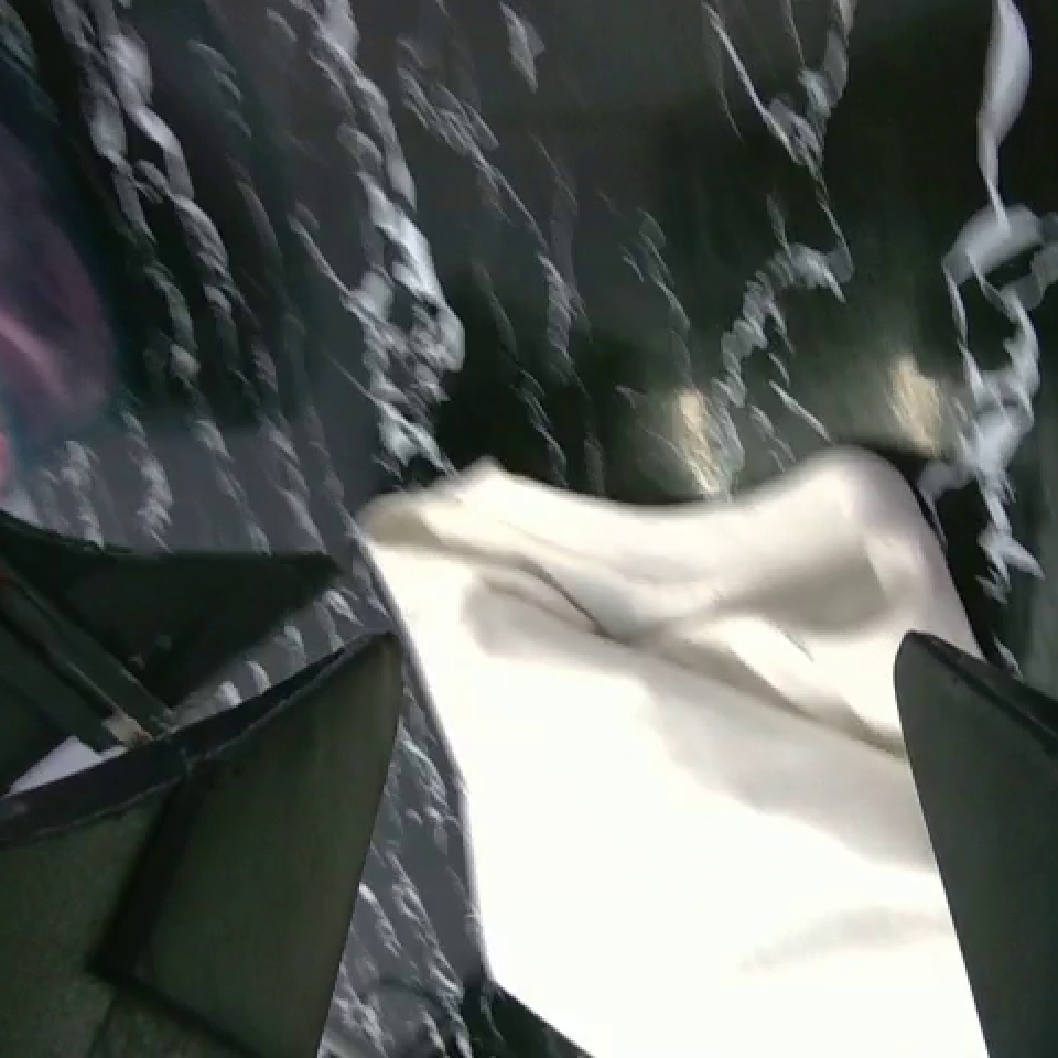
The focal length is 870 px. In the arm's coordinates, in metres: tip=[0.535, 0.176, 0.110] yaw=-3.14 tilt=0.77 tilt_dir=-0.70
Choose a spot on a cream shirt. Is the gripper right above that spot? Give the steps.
Cream shirt: pixel (693, 750)
Where the gripper would land: (865, 501)
Gap right in the picture ≈ -0.038 m
Gap up in the picture ≈ -0.081 m
Picture right, in the arm's axes = (cos(yaw), sin(yaw)) = (cos(-3.14), sin(-3.14)) = (-1.000, -0.002)
Picture up, in the arm's axes = (-sin(yaw), cos(yaw)) = (0.002, -1.000)
Move = gap right × picture right + gap up × picture up = -0.038 × (-1.000, -0.002) + (-0.081) × (0.002, -1.000) = (0.038, 0.081) m
New position = tip + move = (0.535, 0.176) + (0.038, 0.081) = (0.573, 0.257) m
Length of the move = √(0.038² + 0.081²) = 0.089 m
Lined up (within 0.02 m)? 0.089 ≥ 0.02, so no
